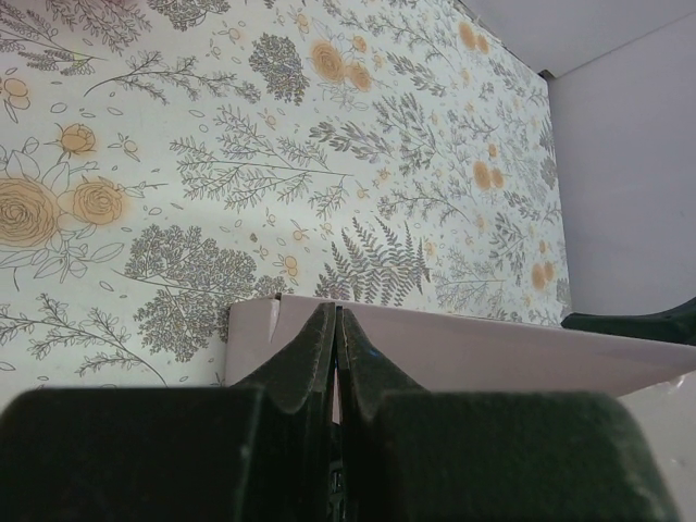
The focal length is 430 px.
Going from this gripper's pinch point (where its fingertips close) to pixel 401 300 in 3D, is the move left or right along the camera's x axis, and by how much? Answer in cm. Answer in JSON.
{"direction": "right", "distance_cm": 6.3}

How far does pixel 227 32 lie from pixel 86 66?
0.116 m

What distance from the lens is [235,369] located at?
0.916 feet

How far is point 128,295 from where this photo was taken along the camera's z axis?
26.0cm

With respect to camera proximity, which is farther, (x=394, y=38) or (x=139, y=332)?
(x=394, y=38)

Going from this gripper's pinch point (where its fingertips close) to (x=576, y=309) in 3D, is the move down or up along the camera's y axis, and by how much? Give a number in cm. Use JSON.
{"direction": "down", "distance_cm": 5.7}

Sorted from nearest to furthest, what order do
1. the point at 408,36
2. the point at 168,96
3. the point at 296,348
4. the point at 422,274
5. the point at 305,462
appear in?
1. the point at 305,462
2. the point at 296,348
3. the point at 168,96
4. the point at 422,274
5. the point at 408,36

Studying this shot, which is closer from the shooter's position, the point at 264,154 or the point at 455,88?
the point at 264,154

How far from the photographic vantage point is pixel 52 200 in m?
0.241

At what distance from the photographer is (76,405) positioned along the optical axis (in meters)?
0.033

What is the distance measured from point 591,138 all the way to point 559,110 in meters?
0.085

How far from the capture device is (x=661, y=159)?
2.128ft

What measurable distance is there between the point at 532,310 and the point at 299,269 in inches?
15.65

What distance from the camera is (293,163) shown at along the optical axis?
1.170ft

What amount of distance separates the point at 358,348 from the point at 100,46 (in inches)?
11.01

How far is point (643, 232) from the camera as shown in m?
0.658

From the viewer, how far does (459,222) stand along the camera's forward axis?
50.8 centimetres

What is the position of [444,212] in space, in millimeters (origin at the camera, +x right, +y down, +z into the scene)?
(120, -60, 490)

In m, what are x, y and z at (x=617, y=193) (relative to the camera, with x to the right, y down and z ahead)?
(0.454, -0.118, 0.690)

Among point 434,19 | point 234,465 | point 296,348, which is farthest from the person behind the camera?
point 434,19

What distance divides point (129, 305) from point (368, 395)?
0.229 meters

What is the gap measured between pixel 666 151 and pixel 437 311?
1.615ft

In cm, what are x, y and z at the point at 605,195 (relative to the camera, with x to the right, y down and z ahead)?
(44.1, -11.6, 70.2)

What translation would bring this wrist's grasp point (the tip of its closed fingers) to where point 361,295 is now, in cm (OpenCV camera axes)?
(2.1, 0.9, 23.8)

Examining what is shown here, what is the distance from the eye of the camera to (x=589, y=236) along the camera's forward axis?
0.713m

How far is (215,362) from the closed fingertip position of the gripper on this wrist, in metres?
0.170

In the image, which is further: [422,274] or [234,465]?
[422,274]
